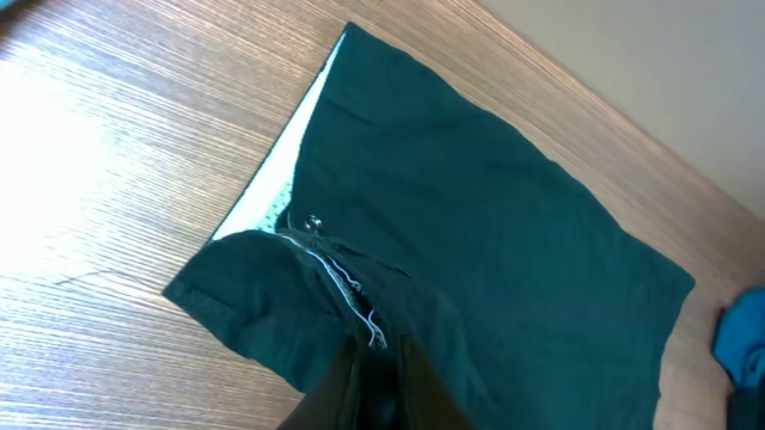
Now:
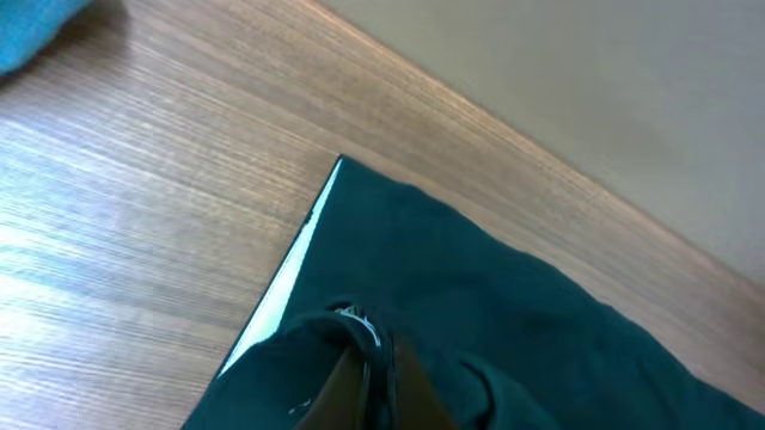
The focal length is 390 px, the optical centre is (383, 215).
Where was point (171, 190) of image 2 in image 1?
[225, 37]
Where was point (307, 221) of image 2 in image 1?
[322, 70]
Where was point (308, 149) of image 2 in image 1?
[323, 17]
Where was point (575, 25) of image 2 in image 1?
out of view
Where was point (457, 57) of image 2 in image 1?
out of view
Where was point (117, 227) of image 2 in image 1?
[192, 59]
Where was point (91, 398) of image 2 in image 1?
[186, 163]
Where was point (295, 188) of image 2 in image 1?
[313, 45]
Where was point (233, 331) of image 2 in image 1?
[271, 138]
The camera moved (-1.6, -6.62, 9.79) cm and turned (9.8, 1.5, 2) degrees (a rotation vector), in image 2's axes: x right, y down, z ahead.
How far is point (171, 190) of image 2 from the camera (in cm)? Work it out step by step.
Match in image 1: (225, 37)
Lens distortion: small
Corrected for the turn = (225, 37) rotated by (-9.8, -1.5, -2) degrees = (218, 116)
Parallax in y = 116 - 190 = -74 px
Pixels from centre = 116 - 215 = -99 px
Depth = (focal length × move down - pixels from centre × move ahead) / parallax = (390 × (-6.62) - (-99) × 9.79) / (-74) = (-2581.8 - (-969.21)) / (-74) = -1612.59 / (-74) = 21.8 cm
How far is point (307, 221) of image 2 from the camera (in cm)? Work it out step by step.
Match in image 1: (322, 70)
Lens distortion: small
Corrected for the turn = (322, 70) rotated by (-9.8, -1.5, -2) degrees = (311, 144)
Parallax in y = 144 - 221 = -77 px
Pixels from centre = 144 - 215 = -71 px
Depth = (focal length × move down - pixels from centre × move ahead) / parallax = (390 × (-6.62) - (-71) × 9.79) / (-77) = (-2581.8 - (-695.09)) / (-77) = -1886.71 / (-77) = 24.5 cm
